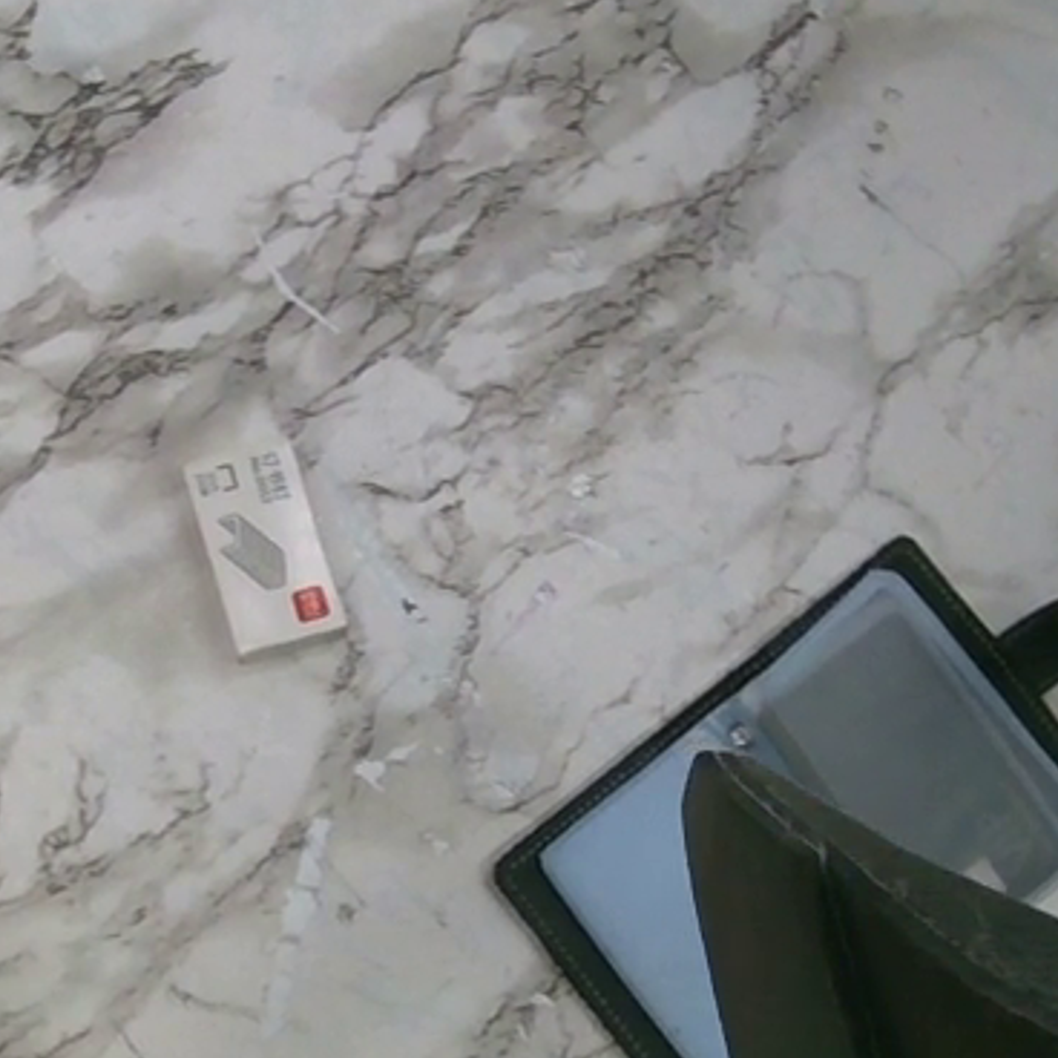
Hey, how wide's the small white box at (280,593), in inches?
1.1
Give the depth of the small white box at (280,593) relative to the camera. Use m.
0.327
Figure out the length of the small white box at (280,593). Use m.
0.051
